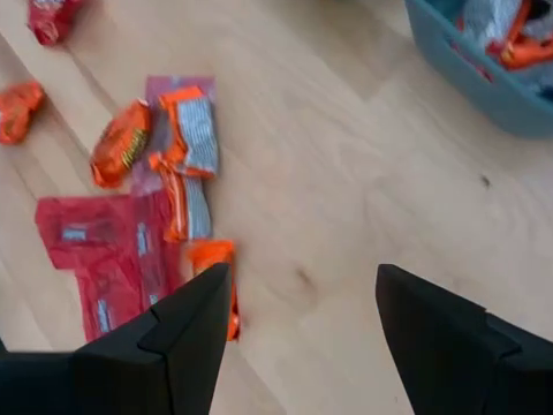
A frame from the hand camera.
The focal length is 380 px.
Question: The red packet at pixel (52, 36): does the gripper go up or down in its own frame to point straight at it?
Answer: The gripper should go up.

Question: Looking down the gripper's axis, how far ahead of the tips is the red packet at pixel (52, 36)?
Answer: Approx. 28.2 centimetres.

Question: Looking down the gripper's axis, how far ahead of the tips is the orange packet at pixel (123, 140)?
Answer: Approx. 20.1 centimetres.

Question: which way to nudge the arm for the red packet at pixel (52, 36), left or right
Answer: I'm going with left.

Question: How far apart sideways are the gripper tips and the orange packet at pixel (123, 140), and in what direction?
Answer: Maybe 12.7 centimetres to the left.

